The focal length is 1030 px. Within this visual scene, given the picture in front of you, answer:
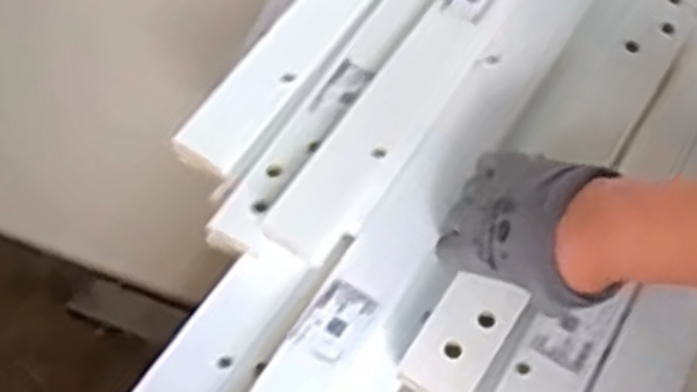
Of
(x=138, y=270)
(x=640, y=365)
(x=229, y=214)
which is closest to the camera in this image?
(x=640, y=365)

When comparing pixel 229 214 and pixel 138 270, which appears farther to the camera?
pixel 138 270

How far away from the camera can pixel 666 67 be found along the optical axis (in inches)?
30.99

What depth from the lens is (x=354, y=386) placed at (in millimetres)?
682

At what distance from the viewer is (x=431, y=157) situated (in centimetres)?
75.2

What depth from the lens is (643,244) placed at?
526 mm

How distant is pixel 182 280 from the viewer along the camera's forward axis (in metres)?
0.889

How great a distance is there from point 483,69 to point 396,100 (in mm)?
72

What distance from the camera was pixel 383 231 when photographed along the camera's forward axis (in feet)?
2.370

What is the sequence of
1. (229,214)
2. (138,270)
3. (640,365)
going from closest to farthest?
(640,365) → (229,214) → (138,270)

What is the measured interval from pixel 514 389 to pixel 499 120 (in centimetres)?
21.2

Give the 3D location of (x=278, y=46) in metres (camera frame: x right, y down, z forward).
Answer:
(-0.055, -0.118, 0.810)

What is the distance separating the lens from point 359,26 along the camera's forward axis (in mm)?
818

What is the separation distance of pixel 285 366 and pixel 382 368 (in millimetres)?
64

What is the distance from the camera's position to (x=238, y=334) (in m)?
0.723

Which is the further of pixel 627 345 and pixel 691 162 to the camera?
pixel 691 162

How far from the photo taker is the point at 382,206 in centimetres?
73.1

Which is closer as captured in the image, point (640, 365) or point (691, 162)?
point (640, 365)

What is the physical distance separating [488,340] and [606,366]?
76 millimetres

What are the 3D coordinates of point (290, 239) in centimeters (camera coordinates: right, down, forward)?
(-4.1, 3.0, 72.9)

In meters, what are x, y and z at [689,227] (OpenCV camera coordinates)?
(0.165, 0.015, 0.494)

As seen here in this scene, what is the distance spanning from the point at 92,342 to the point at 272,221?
2.753 feet

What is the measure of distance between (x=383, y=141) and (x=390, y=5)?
0.143 m
